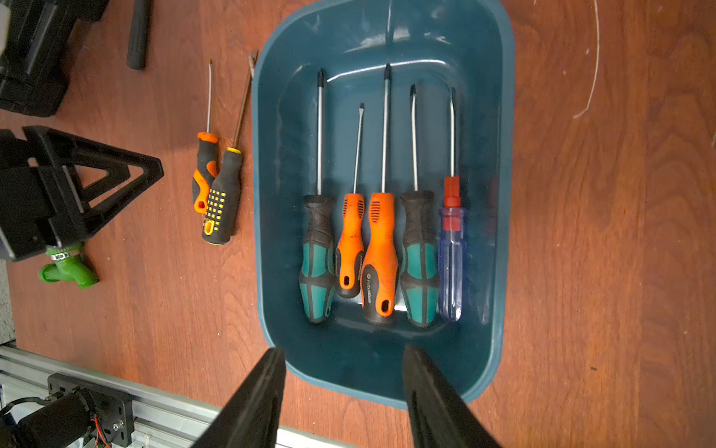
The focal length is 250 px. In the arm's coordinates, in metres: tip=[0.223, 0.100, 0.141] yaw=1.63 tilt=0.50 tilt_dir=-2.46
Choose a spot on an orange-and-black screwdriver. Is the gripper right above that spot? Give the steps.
Orange-and-black screwdriver: at (379, 273)
Spot straight below the gripper: (392, 282)
Offset right in the picture ≈ -0.011 m
Offset up in the picture ≈ 0.007 m
Picture right, in the arm's axes = (cos(yaw), sin(yaw)) = (cos(1.63), sin(1.63)) = (-0.059, 0.998)
Picture up, in the arm's axes = (-sin(yaw), cos(yaw)) = (-0.998, -0.059)
Move = offset right * picture right + offset up * picture up = -0.011 * (-0.059, 0.998) + 0.007 * (-0.998, -0.059) = (-0.006, -0.011) m
Target = tip + move = (0.223, 0.100) + (-0.006, -0.011) = (0.217, 0.089) m
Distance to move = sqrt((-0.006)^2 + (-0.011)^2) = 0.013 m
Lined up (within 0.02 m)? 0.013 < 0.02, so yes
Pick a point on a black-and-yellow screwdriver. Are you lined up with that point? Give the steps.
Black-and-yellow screwdriver: at (225, 192)
Spot straight below the gripper: (392, 282)
Offset right in the picture ≈ -0.169 m
Offset up in the picture ≈ 0.068 m
Picture right, in the arm's axes = (cos(yaw), sin(yaw)) = (cos(1.63), sin(1.63)) = (-0.059, 0.998)
Picture up, in the arm's axes = (-sin(yaw), cos(yaw)) = (-0.998, -0.059)
Move = offset right * picture right + offset up * picture up = -0.169 * (-0.059, 0.998) + 0.068 * (-0.998, -0.059) = (-0.058, -0.173) m
Target = tip + move = (0.223, 0.100) + (-0.058, -0.173) = (0.165, -0.073) m
Distance to move = sqrt((-0.058)^2 + (-0.173)^2) = 0.182 m
Lined up (within 0.02 m)? 0.182 >= 0.02, so no
